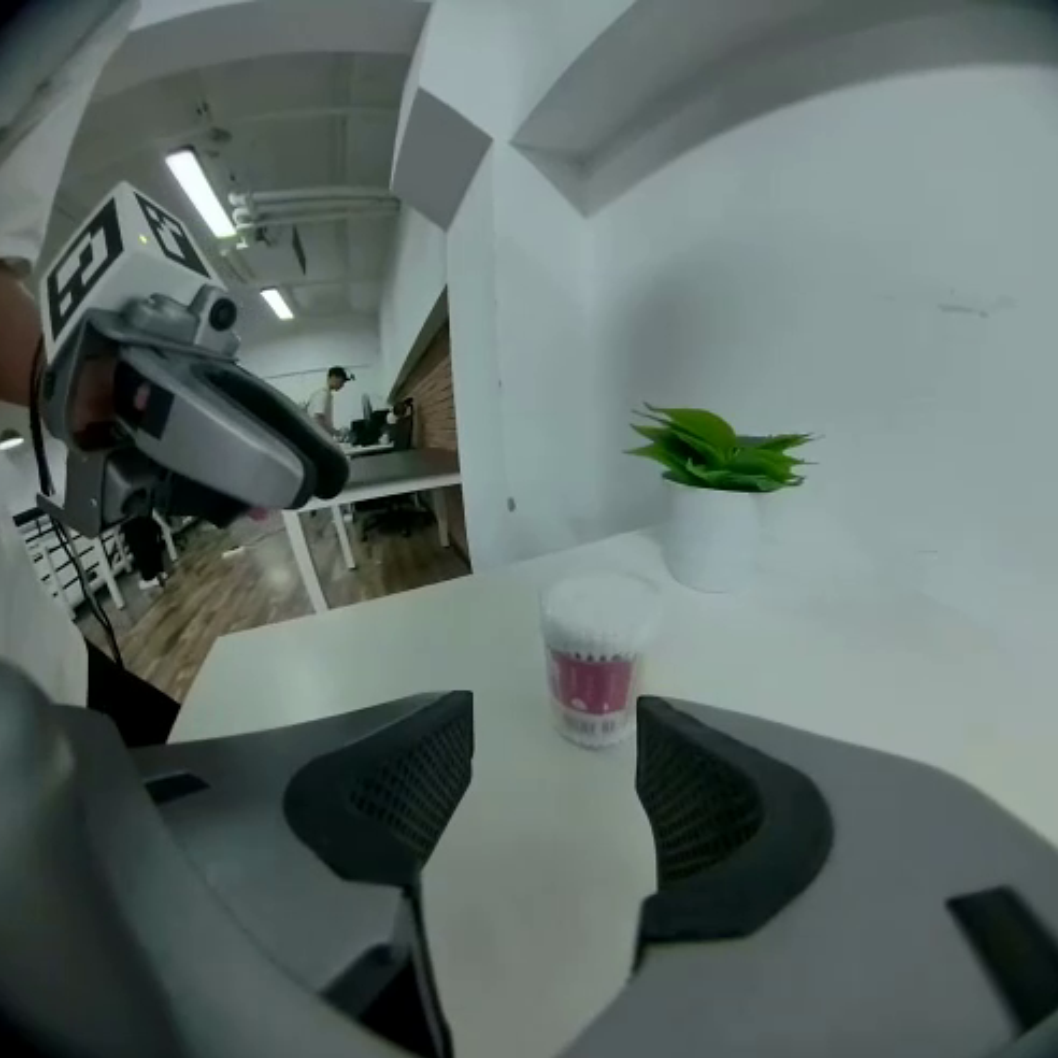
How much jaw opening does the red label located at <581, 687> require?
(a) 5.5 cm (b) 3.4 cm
b
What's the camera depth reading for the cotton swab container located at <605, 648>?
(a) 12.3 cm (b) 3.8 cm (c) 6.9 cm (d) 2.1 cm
a
